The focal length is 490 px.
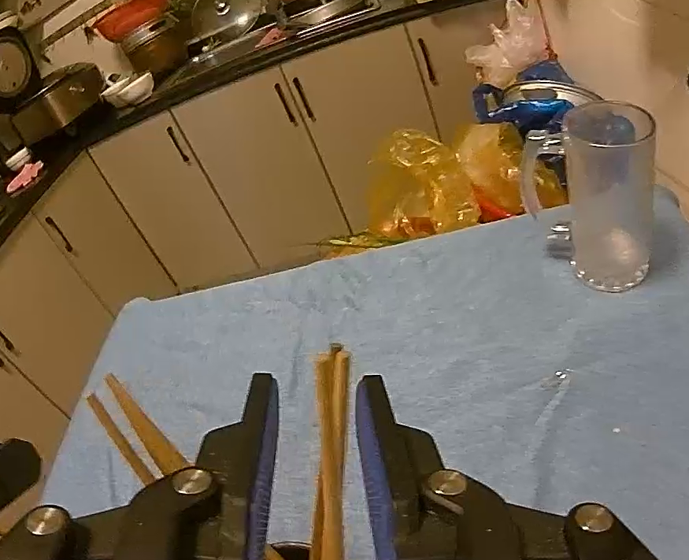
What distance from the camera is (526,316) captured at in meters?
0.41

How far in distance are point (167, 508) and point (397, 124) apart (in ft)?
4.55

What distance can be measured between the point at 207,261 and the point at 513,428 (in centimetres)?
154.1

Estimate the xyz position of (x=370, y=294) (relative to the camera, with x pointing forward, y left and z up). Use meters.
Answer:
(0.491, -0.026, -0.014)

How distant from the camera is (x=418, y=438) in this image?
0.10 meters

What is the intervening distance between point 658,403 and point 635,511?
0.286ft

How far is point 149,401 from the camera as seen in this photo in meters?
0.47

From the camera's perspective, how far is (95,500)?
1.279 ft

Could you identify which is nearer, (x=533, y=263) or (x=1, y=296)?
(x=533, y=263)

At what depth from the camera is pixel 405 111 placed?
132.4cm

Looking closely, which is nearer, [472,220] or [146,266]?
[472,220]

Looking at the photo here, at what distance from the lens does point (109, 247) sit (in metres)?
1.44

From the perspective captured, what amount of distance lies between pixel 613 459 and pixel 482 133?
64.3 centimetres

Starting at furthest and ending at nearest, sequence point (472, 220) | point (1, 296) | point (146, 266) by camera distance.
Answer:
1. point (146, 266)
2. point (1, 296)
3. point (472, 220)

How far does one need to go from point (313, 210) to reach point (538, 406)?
1.30 metres

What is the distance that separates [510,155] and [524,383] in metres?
0.52

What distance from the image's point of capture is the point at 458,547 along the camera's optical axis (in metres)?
0.07

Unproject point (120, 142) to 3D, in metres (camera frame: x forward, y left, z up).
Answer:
(1.383, 0.716, 0.437)

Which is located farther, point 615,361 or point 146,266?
point 146,266

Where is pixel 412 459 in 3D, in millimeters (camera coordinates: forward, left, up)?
(89, -14, -35)

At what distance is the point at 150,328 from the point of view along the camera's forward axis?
1.866ft

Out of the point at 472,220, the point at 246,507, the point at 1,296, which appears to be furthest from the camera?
the point at 1,296

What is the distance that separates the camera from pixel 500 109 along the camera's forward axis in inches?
31.33
